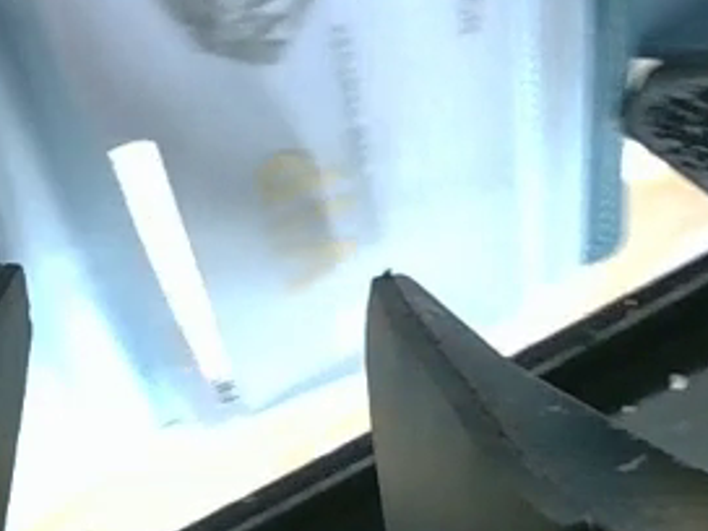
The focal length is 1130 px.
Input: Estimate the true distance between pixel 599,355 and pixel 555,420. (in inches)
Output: roughly 6.5 in
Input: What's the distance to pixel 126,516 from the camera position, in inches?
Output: roughly 8.0 in
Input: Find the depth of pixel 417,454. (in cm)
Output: roughly 11.8 cm
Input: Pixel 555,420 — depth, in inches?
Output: roughly 3.9 in
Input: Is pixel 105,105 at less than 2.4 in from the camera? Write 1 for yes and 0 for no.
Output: 0
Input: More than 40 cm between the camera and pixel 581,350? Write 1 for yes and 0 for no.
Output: 0
